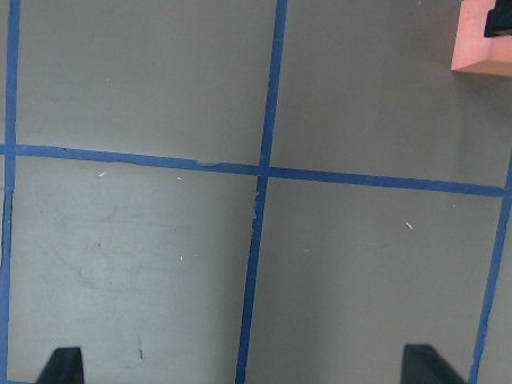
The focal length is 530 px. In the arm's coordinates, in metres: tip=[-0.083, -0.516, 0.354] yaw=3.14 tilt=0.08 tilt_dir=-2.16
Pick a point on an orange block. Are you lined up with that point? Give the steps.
Orange block: pixel (504, 55)
Going straight down, the gripper lands at: (208, 216)
Gap right in the image: about 0.244 m
Gap up in the image: about 0.137 m
Image right, in the arm's axes = (cos(yaw), sin(yaw)) = (cos(3.14), sin(3.14)) = (-1.000, 0.002)
Image up, in the arm's axes = (-sin(yaw), cos(yaw)) = (-0.002, -1.000)
Move = gap right * image right + gap up * image up = 0.244 * (-1.000, 0.002) + 0.137 * (-0.002, -1.000) = (-0.244, -0.137) m
New position = tip + move = (-0.083, -0.516) + (-0.244, -0.137) = (-0.327, -0.653) m
Distance to move = sqrt((-0.244)^2 + (-0.137)^2) = 0.280 m
Lined up (within 0.02 m)? 0.280 >= 0.02, so no
